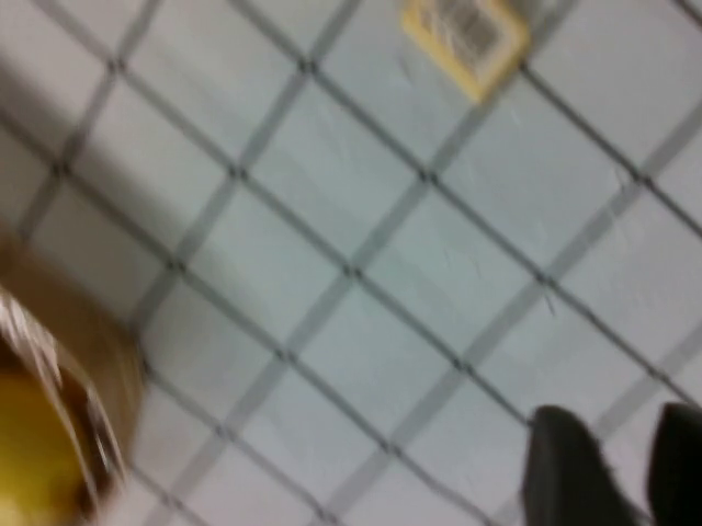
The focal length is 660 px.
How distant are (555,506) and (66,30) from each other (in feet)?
0.72

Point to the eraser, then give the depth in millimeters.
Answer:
(467, 32), 210 millimeters

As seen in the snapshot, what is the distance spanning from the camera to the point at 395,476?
27.6 cm

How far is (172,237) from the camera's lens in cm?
24.9

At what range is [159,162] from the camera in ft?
0.79

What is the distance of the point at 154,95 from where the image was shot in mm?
231

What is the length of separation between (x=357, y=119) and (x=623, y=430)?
0.16 m

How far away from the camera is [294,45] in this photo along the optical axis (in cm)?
22.2

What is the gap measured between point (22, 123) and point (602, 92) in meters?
0.20

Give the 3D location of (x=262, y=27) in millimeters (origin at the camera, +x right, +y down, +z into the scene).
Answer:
(-26, -81, 221)

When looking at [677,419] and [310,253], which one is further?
[310,253]

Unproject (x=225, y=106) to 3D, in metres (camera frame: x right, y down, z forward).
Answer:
(-0.041, -0.057, 0.231)

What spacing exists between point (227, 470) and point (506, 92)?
0.621ft

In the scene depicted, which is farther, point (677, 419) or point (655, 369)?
point (655, 369)

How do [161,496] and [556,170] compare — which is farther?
[161,496]

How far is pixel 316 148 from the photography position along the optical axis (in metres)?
0.23

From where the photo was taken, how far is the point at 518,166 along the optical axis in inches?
8.97

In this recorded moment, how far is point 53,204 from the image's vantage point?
0.816 feet
